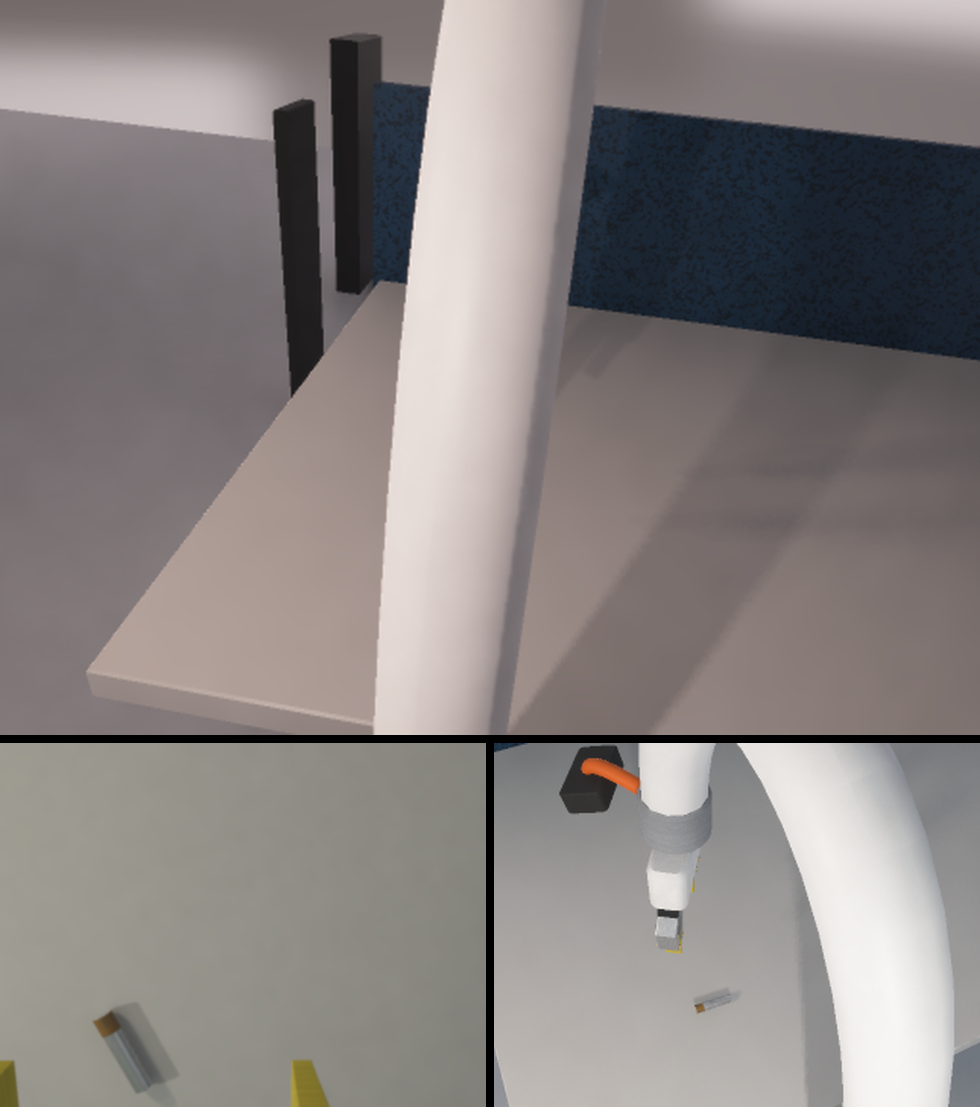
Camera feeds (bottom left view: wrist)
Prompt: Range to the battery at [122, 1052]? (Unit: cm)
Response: 27.5 cm

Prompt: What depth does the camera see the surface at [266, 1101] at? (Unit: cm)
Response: 28.5 cm

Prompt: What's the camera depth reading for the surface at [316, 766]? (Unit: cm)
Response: 25.2 cm

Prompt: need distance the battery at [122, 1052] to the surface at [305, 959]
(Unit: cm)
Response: 10.2 cm

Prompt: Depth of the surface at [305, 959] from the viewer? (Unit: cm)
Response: 27.0 cm

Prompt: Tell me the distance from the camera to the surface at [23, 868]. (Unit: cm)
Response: 27.1 cm

